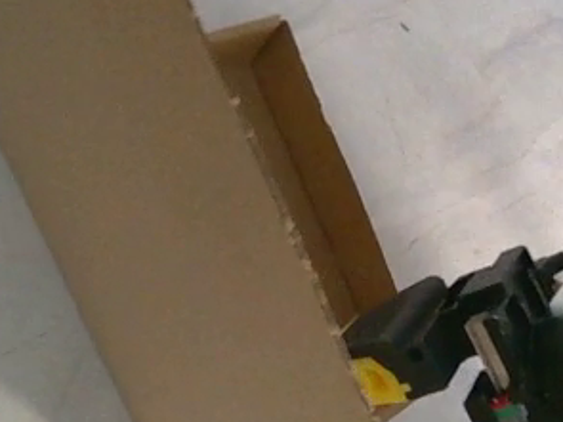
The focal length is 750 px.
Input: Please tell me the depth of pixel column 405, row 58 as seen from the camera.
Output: about 46.5 centimetres
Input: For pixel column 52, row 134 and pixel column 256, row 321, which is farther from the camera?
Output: pixel column 52, row 134
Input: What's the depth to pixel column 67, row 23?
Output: about 19.1 centimetres
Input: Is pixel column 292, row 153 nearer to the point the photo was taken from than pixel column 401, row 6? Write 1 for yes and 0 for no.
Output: 1
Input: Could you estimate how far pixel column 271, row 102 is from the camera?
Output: about 39.7 centimetres
